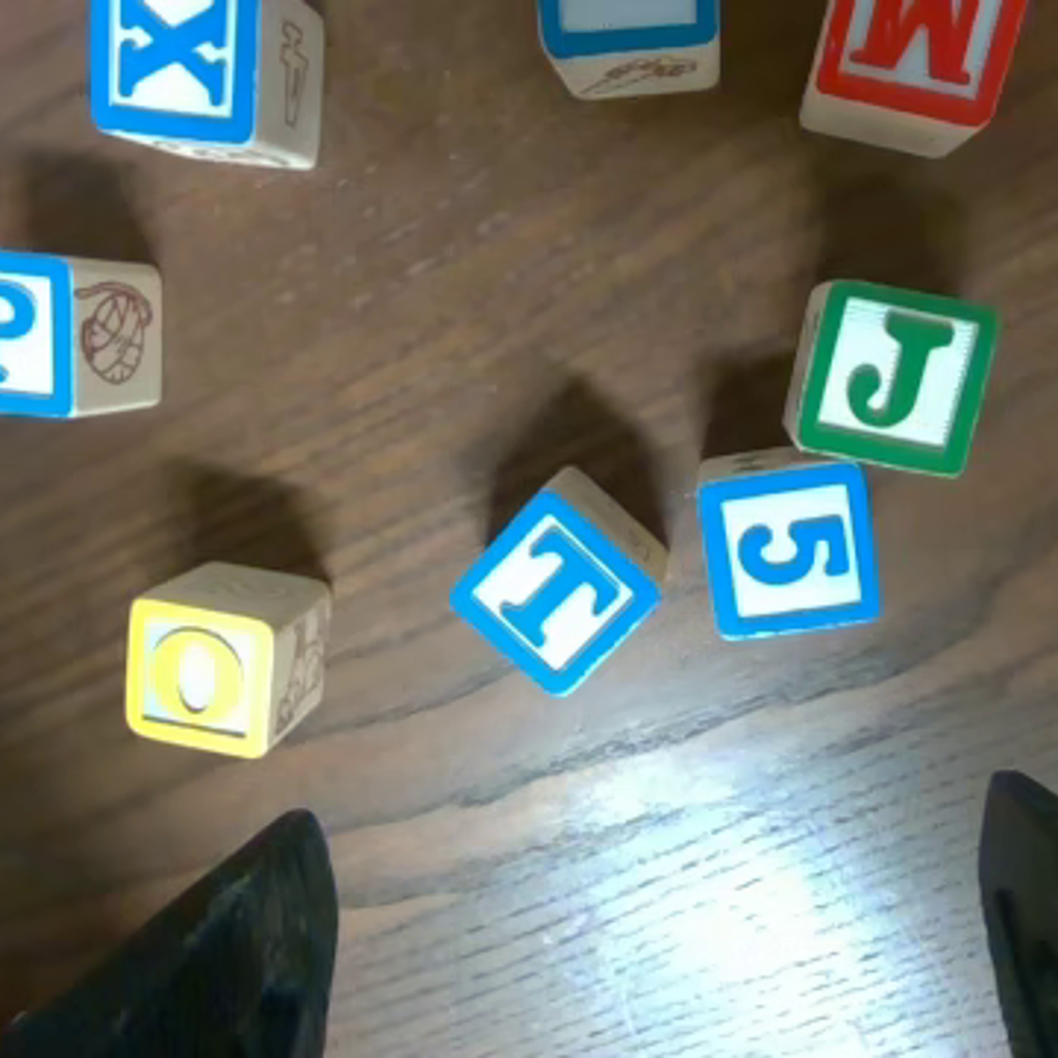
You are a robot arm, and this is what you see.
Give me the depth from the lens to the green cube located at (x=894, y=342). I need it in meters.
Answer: 0.164
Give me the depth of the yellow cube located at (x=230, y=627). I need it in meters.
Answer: 0.187
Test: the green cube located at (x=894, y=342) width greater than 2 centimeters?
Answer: Yes
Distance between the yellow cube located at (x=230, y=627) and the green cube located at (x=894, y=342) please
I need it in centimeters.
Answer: 13.6
